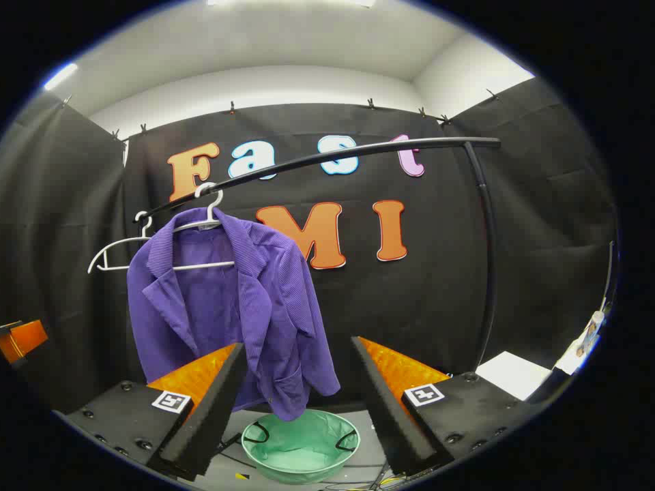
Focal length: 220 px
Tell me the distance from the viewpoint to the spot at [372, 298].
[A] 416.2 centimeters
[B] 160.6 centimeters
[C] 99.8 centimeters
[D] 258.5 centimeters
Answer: C
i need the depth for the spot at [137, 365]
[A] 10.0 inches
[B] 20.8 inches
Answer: B
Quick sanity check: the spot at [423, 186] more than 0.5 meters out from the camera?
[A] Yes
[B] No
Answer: A
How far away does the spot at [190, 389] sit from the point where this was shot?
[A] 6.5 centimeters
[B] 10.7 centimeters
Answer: A
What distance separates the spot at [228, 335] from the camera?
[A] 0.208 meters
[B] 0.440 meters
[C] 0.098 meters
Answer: B
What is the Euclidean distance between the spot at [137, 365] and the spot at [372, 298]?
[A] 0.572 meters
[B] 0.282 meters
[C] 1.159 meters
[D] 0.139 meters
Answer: C
